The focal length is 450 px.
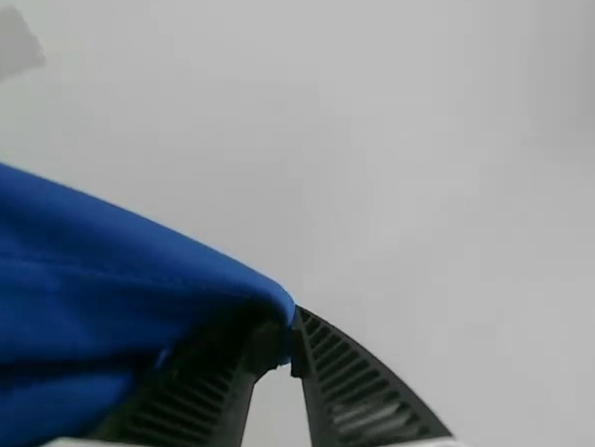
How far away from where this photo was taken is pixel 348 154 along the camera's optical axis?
23.11 inches

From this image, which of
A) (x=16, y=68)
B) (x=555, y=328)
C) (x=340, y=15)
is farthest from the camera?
(x=555, y=328)

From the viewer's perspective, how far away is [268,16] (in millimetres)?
554

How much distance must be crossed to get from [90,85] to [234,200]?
0.675 ft

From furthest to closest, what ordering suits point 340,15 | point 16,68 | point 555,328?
1. point 555,328
2. point 340,15
3. point 16,68

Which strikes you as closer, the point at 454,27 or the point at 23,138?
the point at 23,138

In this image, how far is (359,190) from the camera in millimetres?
591

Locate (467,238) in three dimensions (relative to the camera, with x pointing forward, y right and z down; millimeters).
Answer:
(626, 237, 21)

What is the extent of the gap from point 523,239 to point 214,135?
45.5cm

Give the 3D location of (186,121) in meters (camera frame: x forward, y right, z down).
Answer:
(0.553, -0.134, -0.124)

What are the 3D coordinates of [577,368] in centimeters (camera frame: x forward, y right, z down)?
(65.6, 41.4, 21.4)

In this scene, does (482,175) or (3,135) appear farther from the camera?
(482,175)

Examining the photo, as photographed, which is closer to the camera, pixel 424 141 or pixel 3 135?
pixel 3 135

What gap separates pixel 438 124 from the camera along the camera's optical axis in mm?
609

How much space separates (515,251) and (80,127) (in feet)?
1.94

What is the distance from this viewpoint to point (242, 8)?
0.55 m

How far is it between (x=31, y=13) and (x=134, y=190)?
0.21 metres

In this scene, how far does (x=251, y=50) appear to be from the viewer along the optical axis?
55.7cm

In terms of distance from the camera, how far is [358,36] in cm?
57.5

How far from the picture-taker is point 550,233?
25.64 inches

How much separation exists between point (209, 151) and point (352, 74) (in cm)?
20.7

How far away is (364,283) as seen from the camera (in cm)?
60.1

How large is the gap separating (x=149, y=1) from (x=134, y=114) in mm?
129
